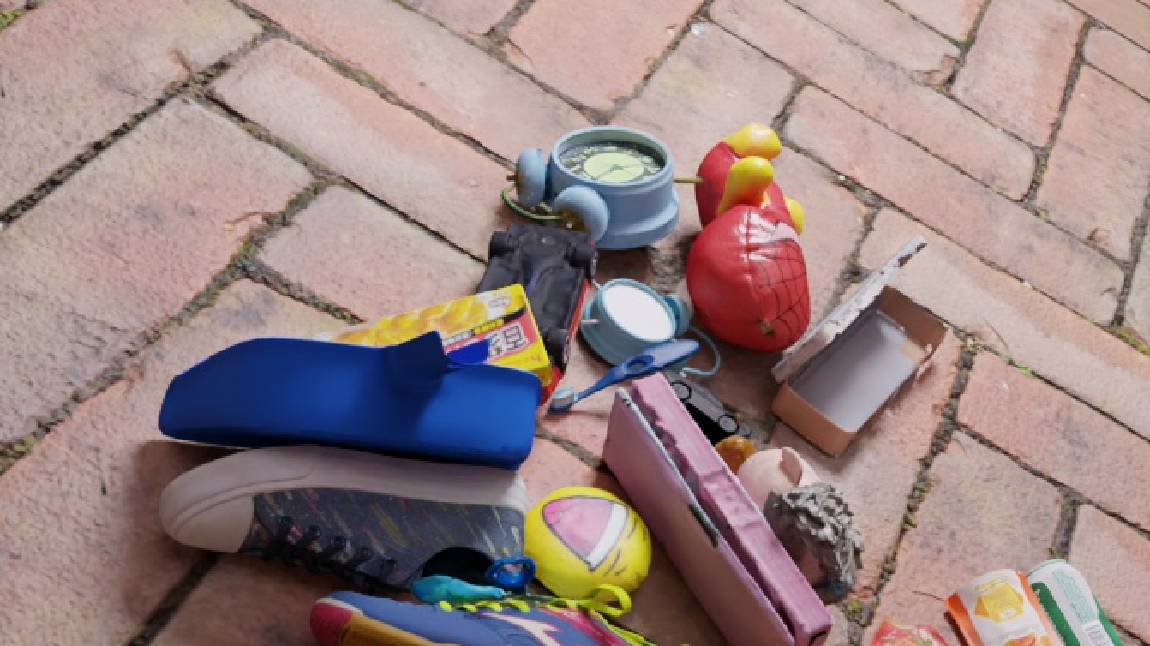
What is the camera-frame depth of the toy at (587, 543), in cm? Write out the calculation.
Edge pixels: (524, 544), (651, 544)
Real size parallel to the image plane ≈ 8.7 cm
Size in pixels = 651 - 524 = 127 px
Focal length ≈ 1570 px
Distance from the camera = focal length · real size / size in pixels = 1570 · 8.7 / 127 = 107.6 cm
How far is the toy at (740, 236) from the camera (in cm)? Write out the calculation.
Edge pixels: (745, 124), (764, 352)
Real size parallel to the image plane ≈ 19.1 cm
Size in pixels = √((764 - 745)² + (352 - 124)²) = 229 px
Distance from the camera = focal length · real size / size in pixels = 1570 · 19.1 / 229 = 130.9 cm
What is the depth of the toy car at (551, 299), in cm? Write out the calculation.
Edge pixels: (587, 237), (543, 393)
Real size parallel to the image plane ≈ 12.2 cm
Size in pixels = √((587 - 543)² + (393 - 237)²) = 162 px
Distance from the camera = focal length · real size / size in pixels = 1570 · 12.2 / 162 = 118.2 cm
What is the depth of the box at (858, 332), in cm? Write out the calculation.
Edge pixels: (926, 242), (775, 395)
Real size parallel to the image plane ≈ 18.1 cm
Size in pixels = √((926 - 775)² + (395 - 242)²) = 215 px
Distance from the camera = focal length · real size / size in pixels = 1570 · 18.1 / 215 = 132.2 cm
